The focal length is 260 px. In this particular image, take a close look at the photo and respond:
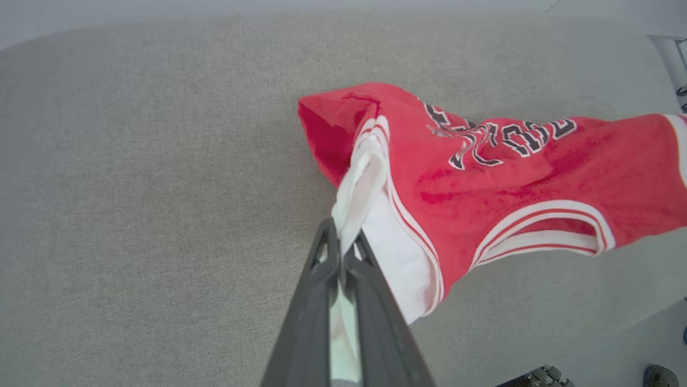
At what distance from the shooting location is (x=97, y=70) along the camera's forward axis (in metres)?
0.276

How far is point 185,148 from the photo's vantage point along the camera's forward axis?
0.882 feet

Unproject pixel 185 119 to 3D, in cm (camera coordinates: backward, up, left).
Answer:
(-27.5, 7.0, 16.7)

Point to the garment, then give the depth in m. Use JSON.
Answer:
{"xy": [510, 172], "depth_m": 0.208}

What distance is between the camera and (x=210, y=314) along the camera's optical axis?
0.249m

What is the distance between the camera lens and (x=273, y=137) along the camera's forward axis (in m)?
0.280

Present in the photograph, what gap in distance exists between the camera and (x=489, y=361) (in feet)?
0.975

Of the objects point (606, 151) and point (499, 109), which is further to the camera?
point (499, 109)

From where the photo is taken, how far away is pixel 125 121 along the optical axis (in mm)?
268

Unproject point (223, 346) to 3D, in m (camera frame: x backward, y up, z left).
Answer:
(-0.248, -0.156, 0.115)

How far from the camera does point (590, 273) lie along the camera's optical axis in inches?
12.67

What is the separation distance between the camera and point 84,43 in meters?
0.281

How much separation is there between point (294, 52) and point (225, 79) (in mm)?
85

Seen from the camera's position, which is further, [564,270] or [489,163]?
[564,270]

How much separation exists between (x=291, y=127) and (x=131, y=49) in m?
0.206

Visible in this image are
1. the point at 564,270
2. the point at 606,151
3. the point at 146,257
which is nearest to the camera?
the point at 606,151

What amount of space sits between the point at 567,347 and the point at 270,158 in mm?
429

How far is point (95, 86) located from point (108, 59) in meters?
0.034
